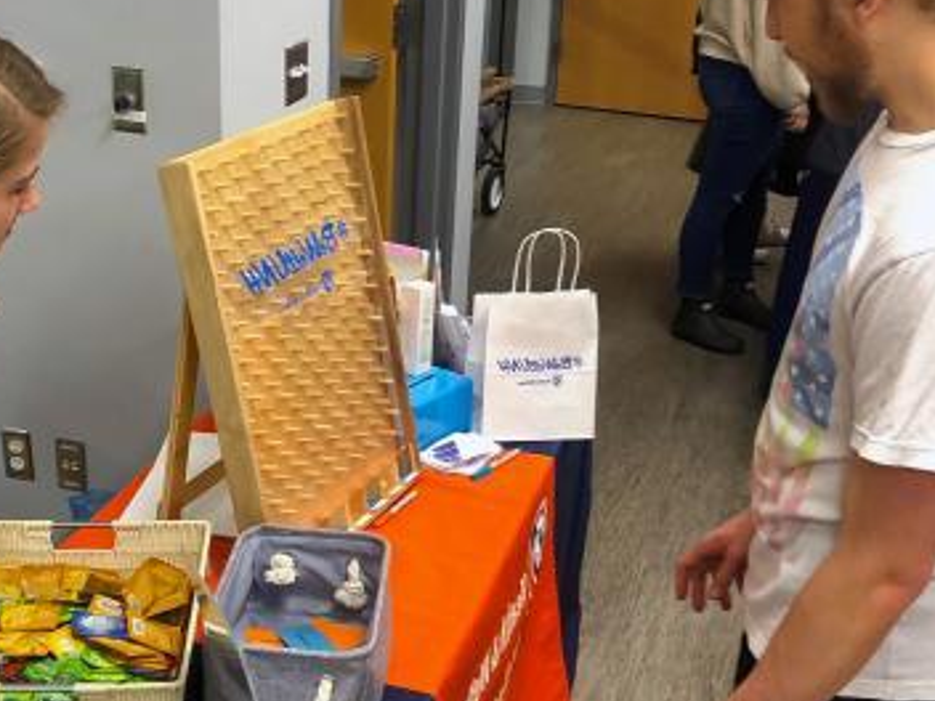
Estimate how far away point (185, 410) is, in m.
1.447
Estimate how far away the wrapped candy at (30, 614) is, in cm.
121.4
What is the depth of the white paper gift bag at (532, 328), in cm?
183.2
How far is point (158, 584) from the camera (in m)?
1.269
